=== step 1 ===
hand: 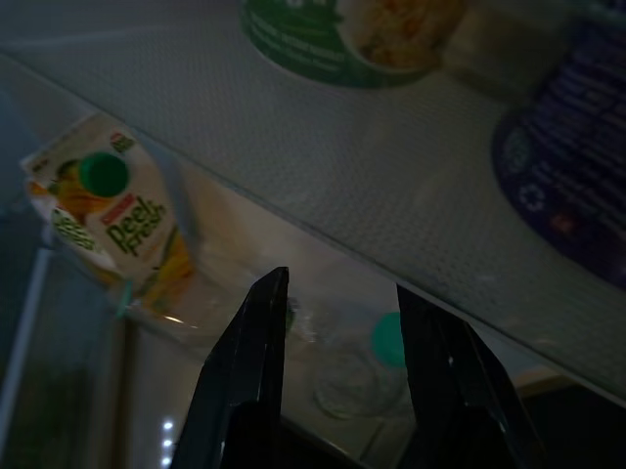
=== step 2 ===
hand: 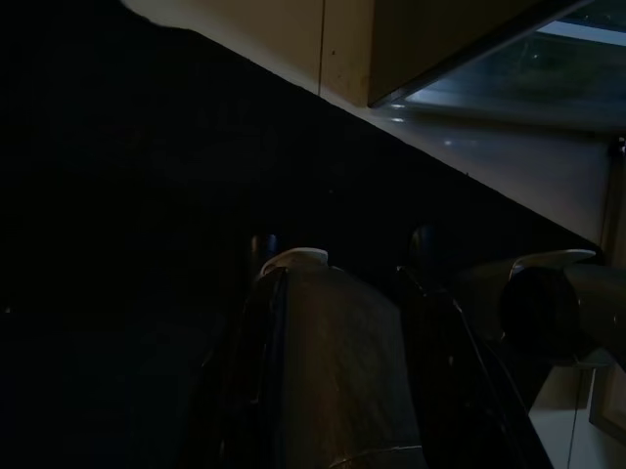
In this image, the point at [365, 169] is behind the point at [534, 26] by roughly 14.4 inches.
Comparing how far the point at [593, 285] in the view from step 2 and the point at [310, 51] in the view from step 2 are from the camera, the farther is the point at [310, 51] in the view from step 2.
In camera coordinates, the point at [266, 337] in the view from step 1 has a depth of 3.1 inches.
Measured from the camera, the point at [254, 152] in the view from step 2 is 24.8 inches away.
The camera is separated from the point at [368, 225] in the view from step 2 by 26.8 inches.
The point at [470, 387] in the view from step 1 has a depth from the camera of 2.7 inches.
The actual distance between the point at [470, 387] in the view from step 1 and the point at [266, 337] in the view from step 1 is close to 1.5 inches.
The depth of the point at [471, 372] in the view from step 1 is 2.8 inches.
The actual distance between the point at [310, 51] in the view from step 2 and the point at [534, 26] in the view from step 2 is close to 15.6 inches.
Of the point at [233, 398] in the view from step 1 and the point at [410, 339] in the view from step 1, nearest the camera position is the point at [233, 398] in the view from step 1.
